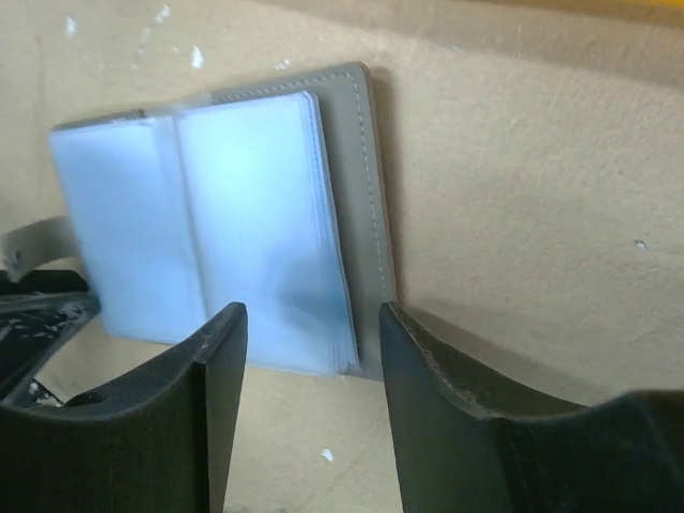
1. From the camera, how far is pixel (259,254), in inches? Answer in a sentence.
The distance from the camera to pixel (259,254) is 6.5 in.
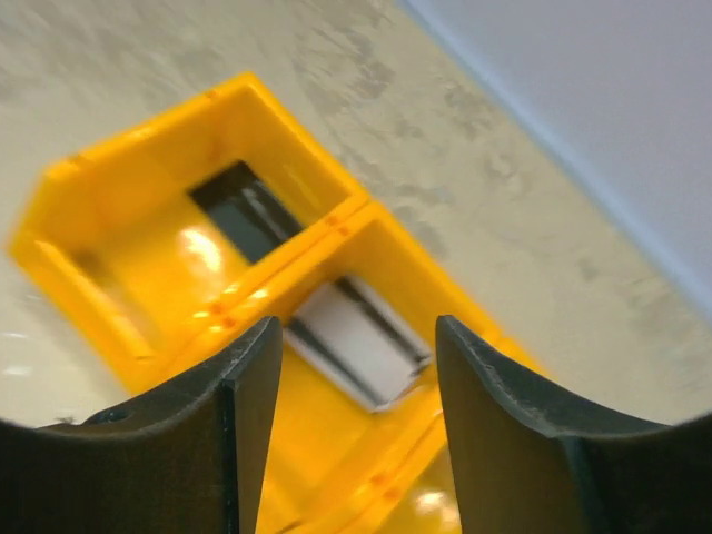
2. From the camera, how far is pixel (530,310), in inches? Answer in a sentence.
The distance from the camera to pixel (530,310) is 16.1 in.
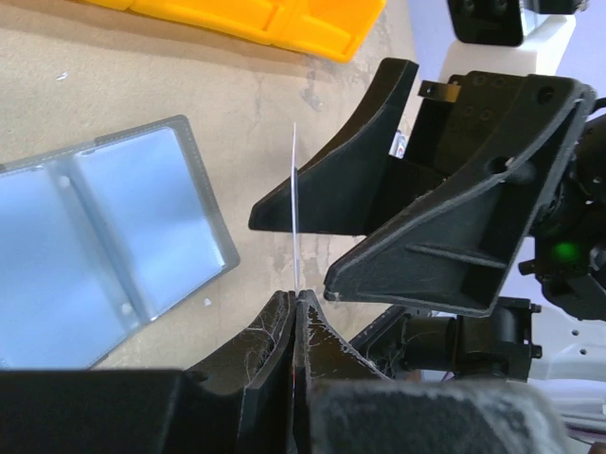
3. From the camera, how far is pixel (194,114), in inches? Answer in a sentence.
The distance from the camera to pixel (194,114) is 10.9 in.
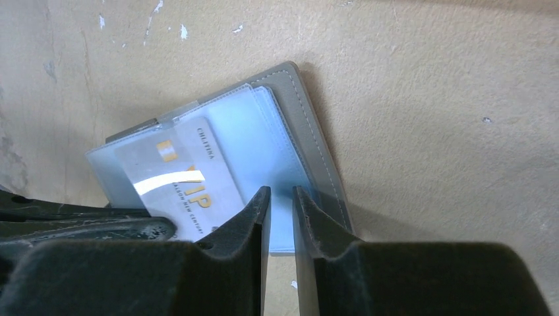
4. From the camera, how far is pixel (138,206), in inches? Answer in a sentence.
The distance from the camera to pixel (138,206) is 6.8 in.
